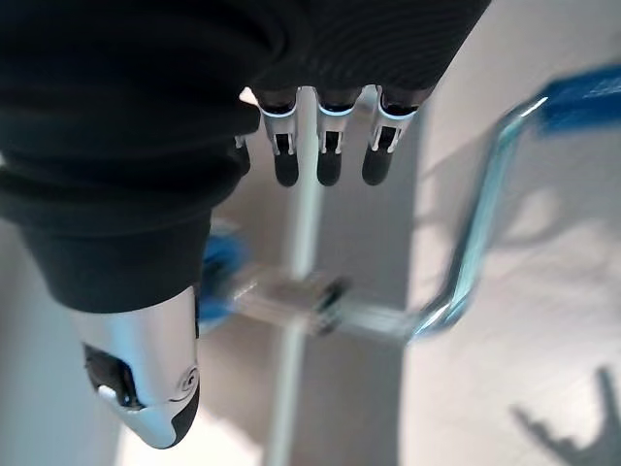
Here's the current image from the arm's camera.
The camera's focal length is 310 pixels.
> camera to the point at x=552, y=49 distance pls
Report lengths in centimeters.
About 43.8 centimeters.
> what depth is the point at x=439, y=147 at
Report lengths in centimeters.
Approximately 53.4 centimeters.
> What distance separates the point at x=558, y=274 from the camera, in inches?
Looks like 15.9 inches.
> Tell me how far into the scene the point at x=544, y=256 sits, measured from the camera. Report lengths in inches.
It's 16.4 inches away.
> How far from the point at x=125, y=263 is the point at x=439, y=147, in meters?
About 0.578 meters.
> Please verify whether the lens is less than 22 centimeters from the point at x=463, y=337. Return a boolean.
false
